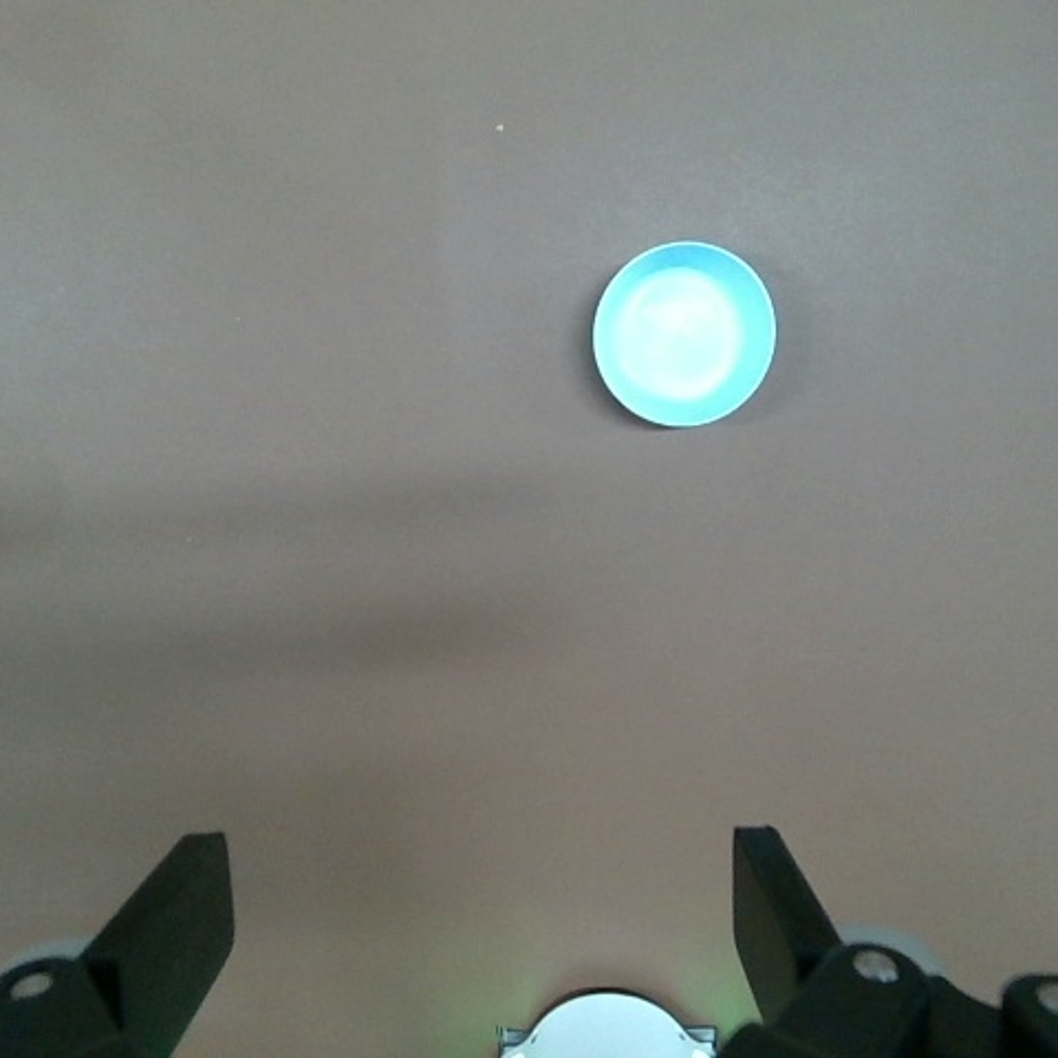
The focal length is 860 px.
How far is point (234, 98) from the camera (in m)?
0.589
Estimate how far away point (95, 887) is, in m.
0.731
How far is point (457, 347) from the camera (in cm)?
61.9
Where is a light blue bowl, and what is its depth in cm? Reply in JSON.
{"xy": [682, 329], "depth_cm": 60.3}
